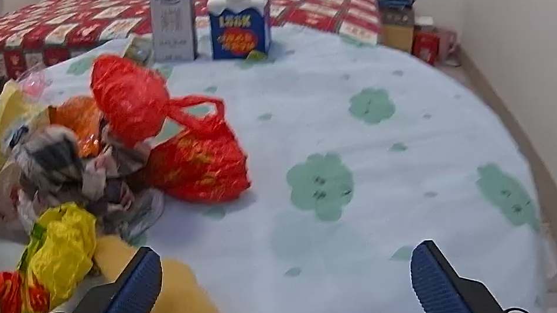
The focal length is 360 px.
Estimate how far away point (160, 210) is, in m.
0.212
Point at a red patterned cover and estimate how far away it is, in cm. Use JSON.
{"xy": [53, 38], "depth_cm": 70.5}
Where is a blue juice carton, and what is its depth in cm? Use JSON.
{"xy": [239, 1], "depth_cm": 40.8}
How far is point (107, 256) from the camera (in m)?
0.136
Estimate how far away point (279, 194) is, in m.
0.229
